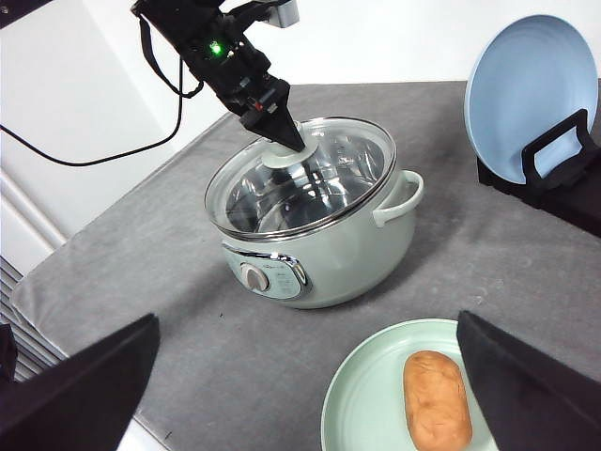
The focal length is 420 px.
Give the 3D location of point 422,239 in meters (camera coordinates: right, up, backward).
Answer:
(0.149, -0.020, -0.558)

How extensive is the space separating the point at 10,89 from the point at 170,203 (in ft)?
2.736

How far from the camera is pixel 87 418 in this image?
7.9 cm

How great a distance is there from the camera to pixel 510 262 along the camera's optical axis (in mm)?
487

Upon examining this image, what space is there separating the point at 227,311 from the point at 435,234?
295 mm

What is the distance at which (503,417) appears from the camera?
9.2 cm

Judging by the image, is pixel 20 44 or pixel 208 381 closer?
pixel 208 381

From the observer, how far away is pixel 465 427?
337 mm

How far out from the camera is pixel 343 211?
43.2cm

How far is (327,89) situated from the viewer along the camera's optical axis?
101.3 centimetres

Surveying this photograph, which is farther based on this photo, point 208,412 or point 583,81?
point 583,81

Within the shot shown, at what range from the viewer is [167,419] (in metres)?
0.482

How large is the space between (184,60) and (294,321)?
31.9 centimetres

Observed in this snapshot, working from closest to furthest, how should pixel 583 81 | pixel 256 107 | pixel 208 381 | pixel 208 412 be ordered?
pixel 256 107 → pixel 208 412 → pixel 208 381 → pixel 583 81

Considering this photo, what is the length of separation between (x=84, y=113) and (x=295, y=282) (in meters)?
1.322

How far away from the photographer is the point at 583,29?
0.666 m

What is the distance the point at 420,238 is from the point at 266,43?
744 millimetres

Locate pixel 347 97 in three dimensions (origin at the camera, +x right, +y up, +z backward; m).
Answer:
(0.087, 0.282, -0.945)

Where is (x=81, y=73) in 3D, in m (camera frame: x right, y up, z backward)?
(-0.755, 0.499, -1.416)

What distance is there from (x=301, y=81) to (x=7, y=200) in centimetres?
99.9

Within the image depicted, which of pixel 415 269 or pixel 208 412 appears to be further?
pixel 415 269

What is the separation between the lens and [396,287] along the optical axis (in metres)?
0.513

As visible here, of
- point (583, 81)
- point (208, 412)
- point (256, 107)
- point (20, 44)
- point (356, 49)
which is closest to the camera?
point (256, 107)
